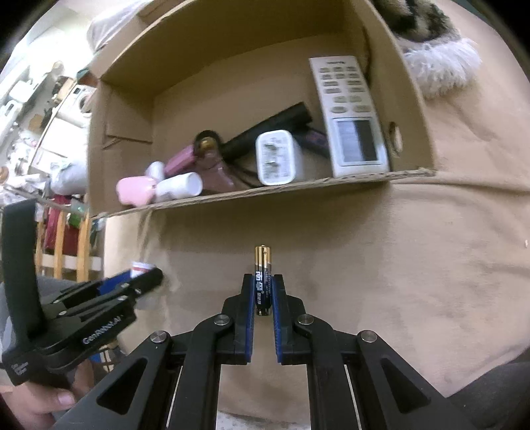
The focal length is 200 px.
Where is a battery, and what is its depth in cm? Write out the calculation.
Position in the image: (263, 278)
Edges: (262, 244), (262, 315)
Span in the image = 315 - 244 = 71 px
Actual span ≈ 4.4 cm
Depth = focal length * actual span / span in the image = 200 * 4.4 / 71 = 12.4 cm
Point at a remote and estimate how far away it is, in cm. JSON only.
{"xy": [348, 109], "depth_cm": 13.0}
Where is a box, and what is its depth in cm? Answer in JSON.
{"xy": [126, 132], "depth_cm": 19.6}
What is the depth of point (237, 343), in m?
0.067
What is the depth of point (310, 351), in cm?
6.2
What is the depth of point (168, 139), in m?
0.228
